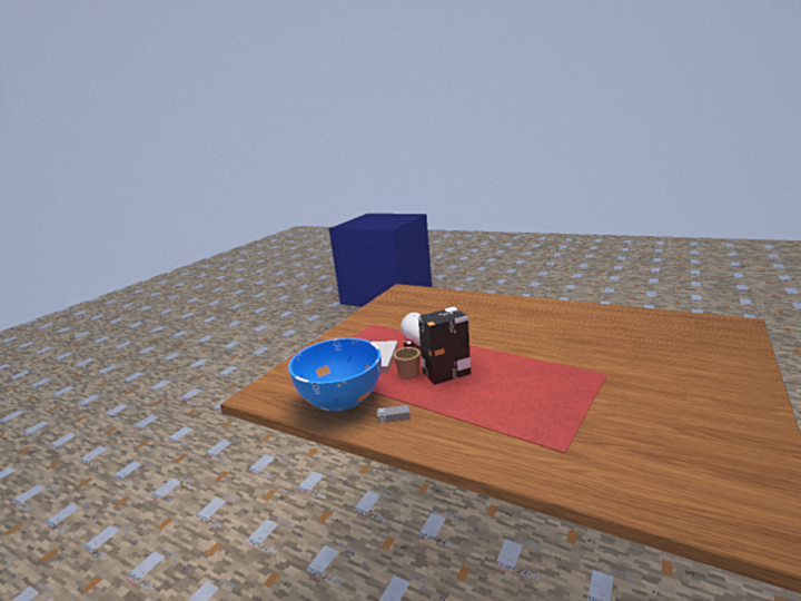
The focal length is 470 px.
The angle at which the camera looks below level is 21°.
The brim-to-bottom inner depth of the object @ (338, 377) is 9.3 cm.
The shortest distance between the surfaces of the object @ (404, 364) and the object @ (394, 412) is 11.9 cm.
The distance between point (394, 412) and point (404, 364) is 14.4 cm.
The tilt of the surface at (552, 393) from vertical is 90°.
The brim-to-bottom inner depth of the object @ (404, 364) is 4.9 cm.
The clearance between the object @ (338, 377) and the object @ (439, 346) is 10.1 cm.
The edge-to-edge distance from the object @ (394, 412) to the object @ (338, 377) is 3.3 cm.
